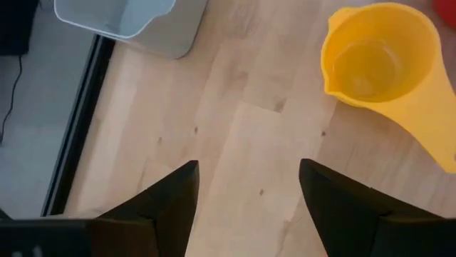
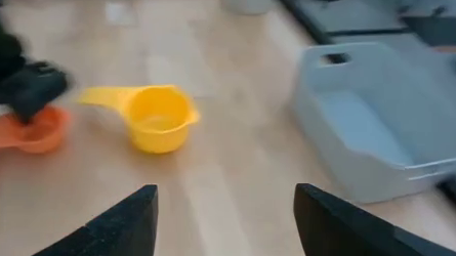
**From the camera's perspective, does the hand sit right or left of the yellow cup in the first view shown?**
left

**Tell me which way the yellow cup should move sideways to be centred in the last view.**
right

